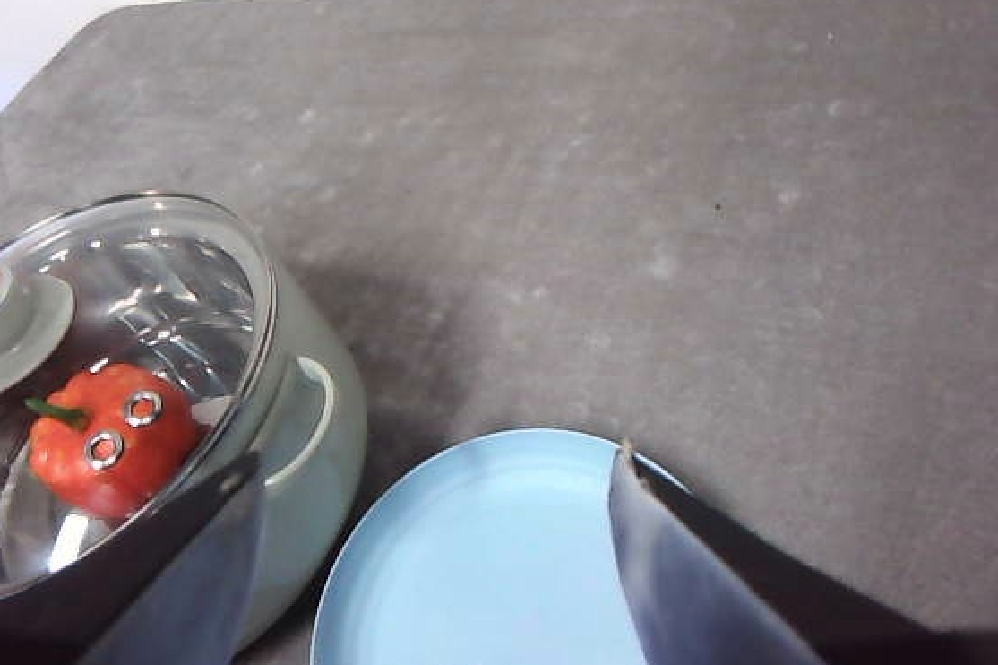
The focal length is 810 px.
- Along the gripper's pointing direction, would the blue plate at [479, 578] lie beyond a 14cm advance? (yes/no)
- yes
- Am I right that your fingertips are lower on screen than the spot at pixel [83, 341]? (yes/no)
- yes
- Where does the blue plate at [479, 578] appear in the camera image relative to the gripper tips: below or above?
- below
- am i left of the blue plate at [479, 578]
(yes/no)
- yes
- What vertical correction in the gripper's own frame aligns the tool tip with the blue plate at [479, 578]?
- 19.5cm down
